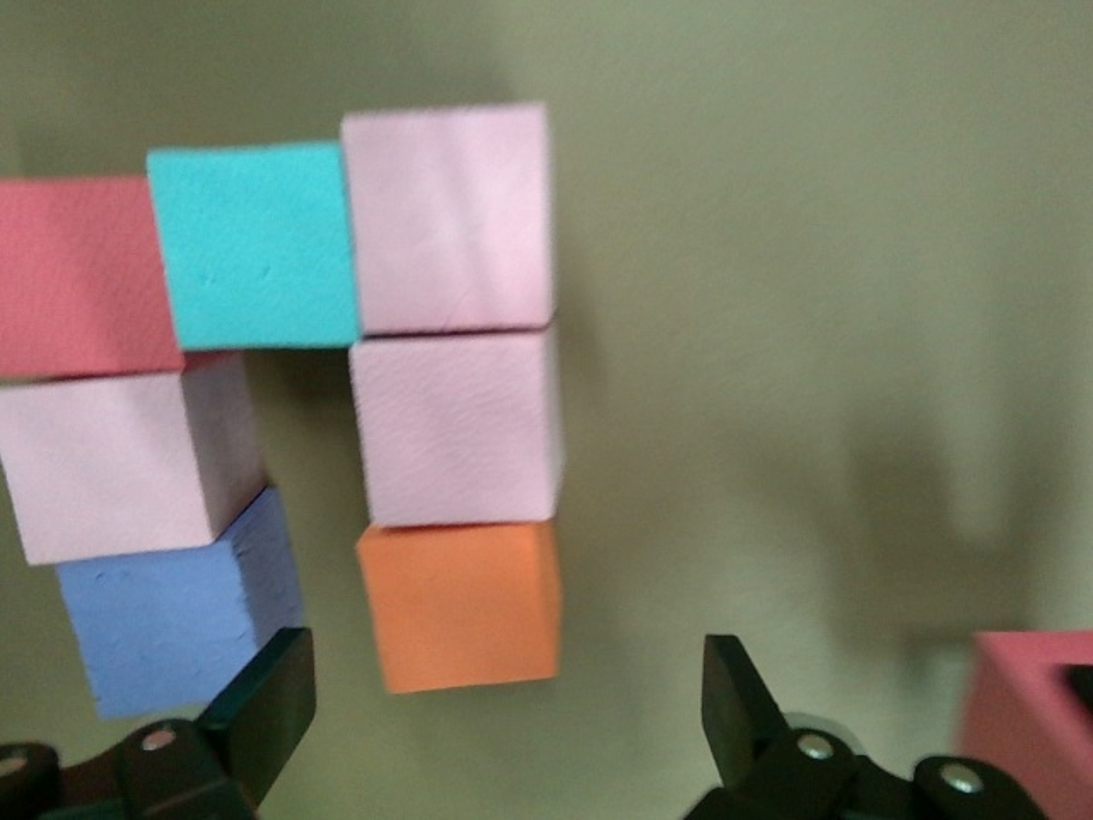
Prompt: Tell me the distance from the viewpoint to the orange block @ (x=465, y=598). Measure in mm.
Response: 220 mm

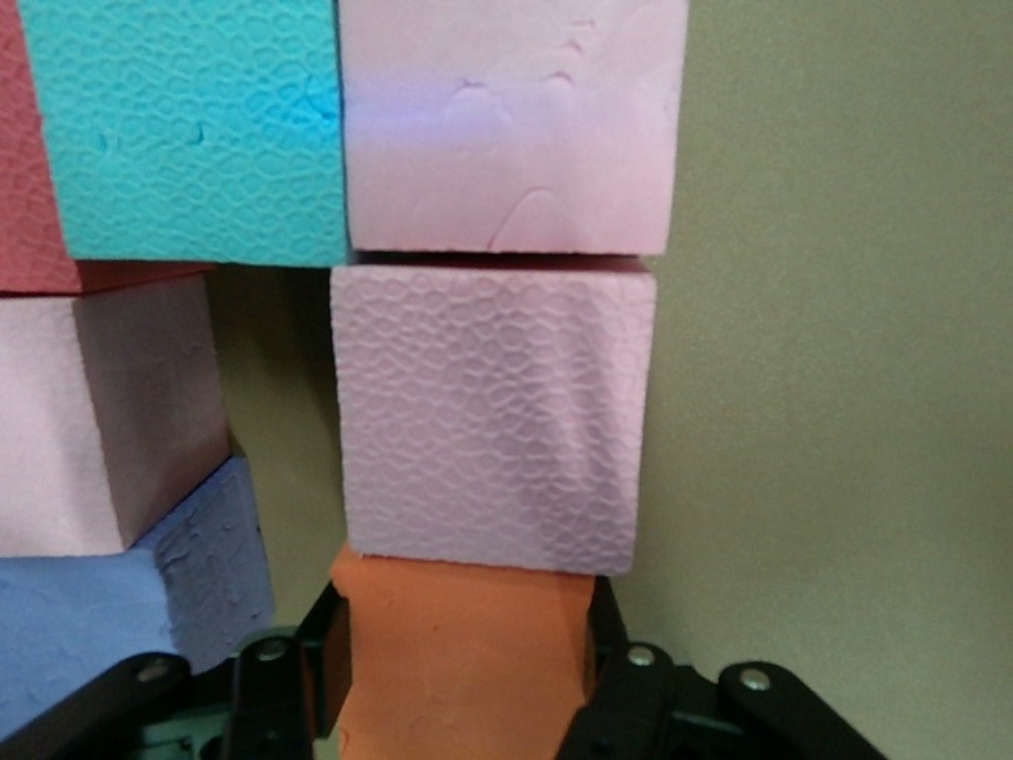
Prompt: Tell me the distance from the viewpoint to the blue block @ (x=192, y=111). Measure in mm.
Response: 110 mm

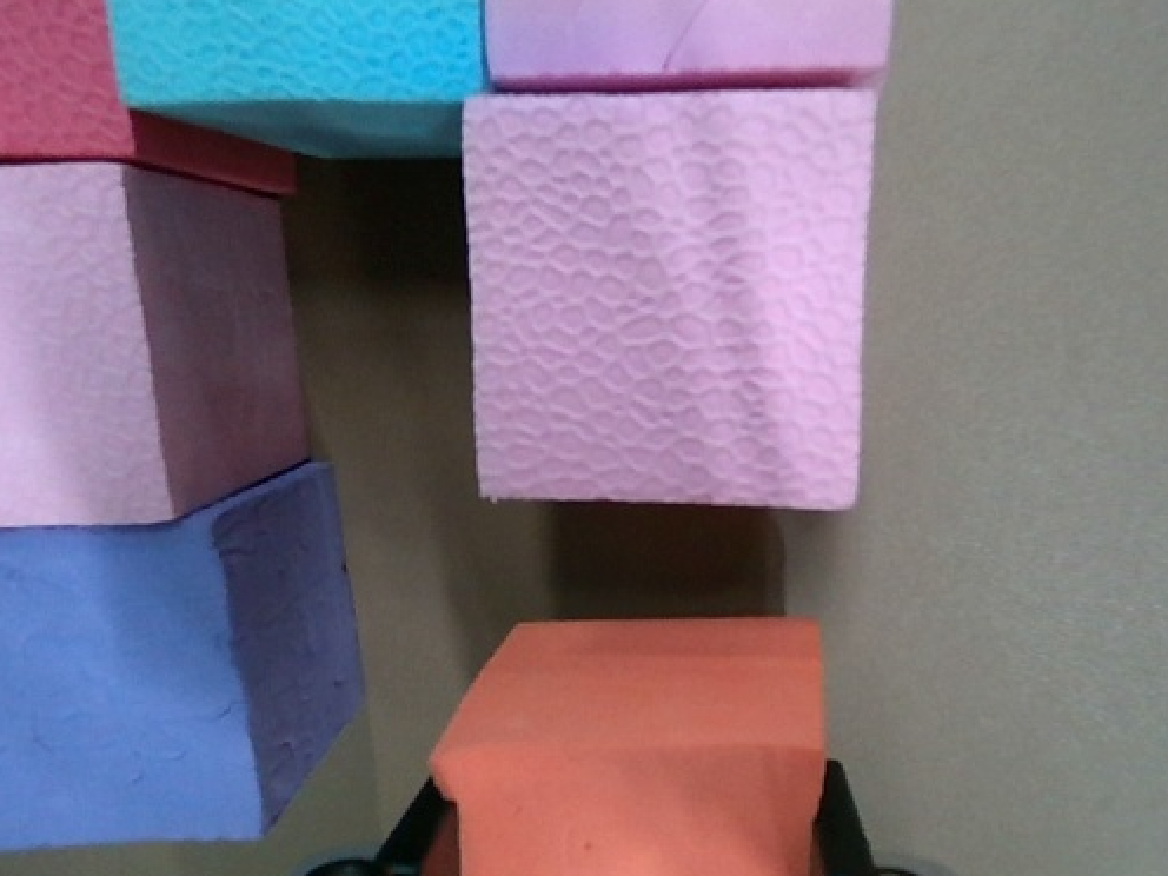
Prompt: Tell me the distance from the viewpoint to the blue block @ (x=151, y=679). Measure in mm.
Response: 162 mm

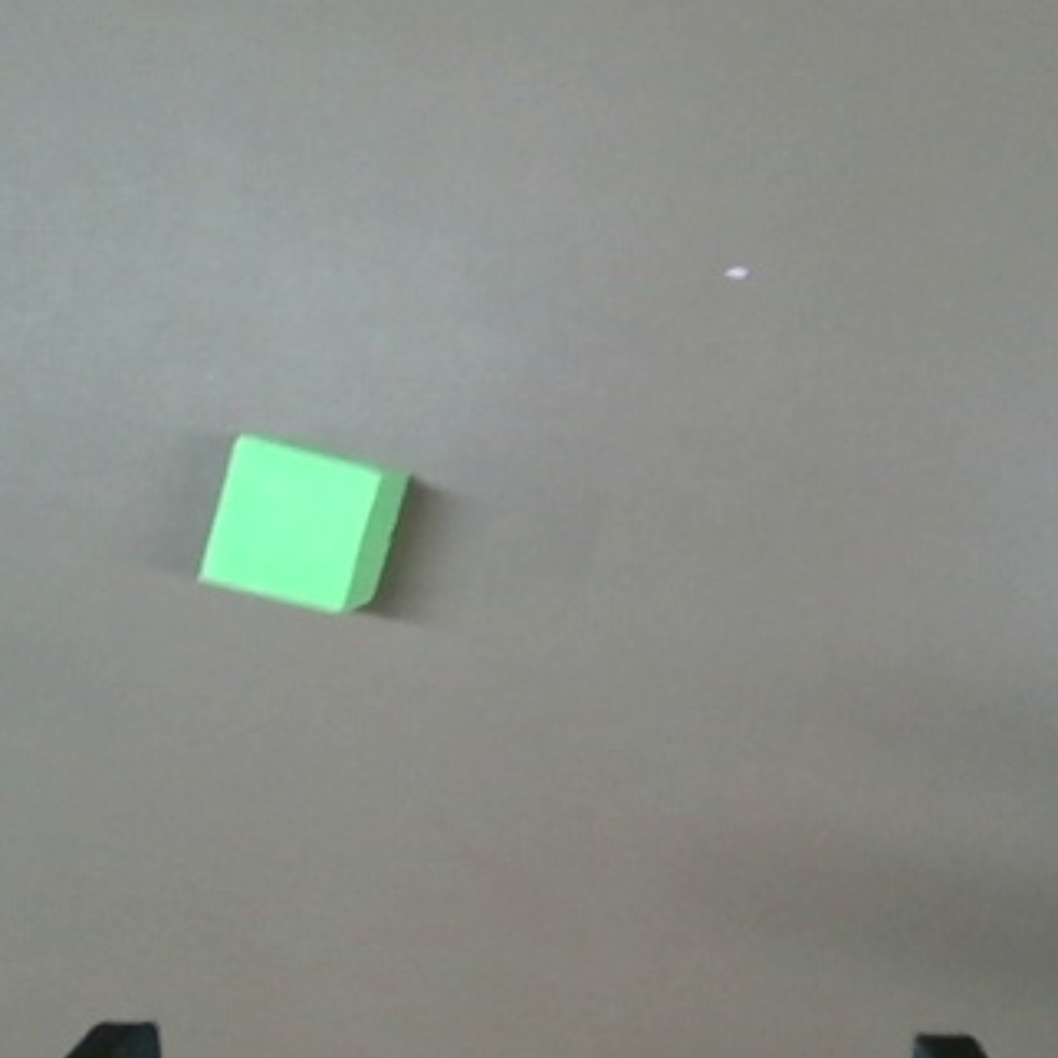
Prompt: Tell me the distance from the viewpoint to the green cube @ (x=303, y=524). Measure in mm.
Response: 505 mm

